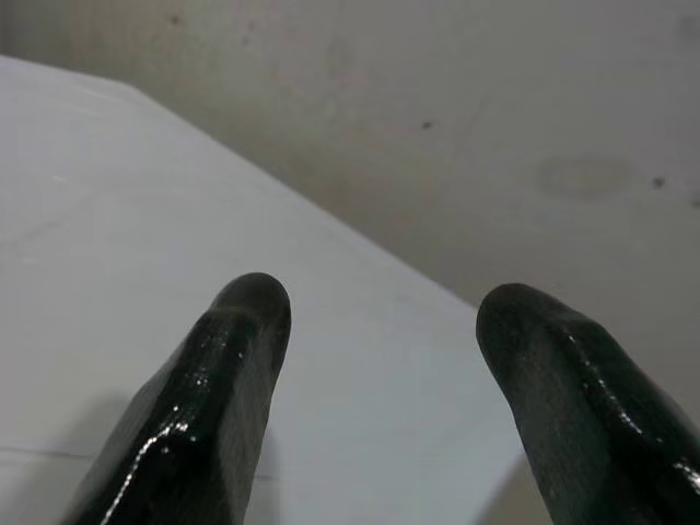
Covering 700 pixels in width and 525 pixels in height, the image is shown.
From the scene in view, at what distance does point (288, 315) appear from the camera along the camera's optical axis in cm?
10.0

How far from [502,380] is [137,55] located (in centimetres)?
106.7

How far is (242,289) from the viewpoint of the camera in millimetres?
91

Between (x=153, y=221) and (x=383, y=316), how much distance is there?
0.612ft

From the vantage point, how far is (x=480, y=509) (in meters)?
0.190

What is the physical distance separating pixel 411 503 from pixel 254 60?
2.576 feet

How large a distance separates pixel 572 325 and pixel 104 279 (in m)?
0.250

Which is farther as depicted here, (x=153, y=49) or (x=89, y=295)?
(x=153, y=49)

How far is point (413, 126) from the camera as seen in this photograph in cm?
53.0

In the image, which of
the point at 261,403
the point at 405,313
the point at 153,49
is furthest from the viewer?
the point at 153,49

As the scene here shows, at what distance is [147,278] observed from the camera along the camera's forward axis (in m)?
0.264

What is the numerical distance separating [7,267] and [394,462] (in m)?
0.222

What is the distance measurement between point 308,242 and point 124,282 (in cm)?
17.0

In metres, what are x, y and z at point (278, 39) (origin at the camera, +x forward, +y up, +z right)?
(0.764, 0.374, -0.132)

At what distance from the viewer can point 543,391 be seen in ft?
0.247

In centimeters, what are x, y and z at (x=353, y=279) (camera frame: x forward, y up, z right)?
(35.7, -1.8, -0.1)

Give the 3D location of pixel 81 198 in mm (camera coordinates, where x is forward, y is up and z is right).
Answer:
(328, 43, -204)

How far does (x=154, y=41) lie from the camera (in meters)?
0.893

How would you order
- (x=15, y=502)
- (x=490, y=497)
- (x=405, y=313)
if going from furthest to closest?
1. (x=405, y=313)
2. (x=490, y=497)
3. (x=15, y=502)

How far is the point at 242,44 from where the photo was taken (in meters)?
0.797

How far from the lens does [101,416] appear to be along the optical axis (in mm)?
171

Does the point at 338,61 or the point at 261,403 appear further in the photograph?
the point at 338,61

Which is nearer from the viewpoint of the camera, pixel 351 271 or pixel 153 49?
pixel 351 271
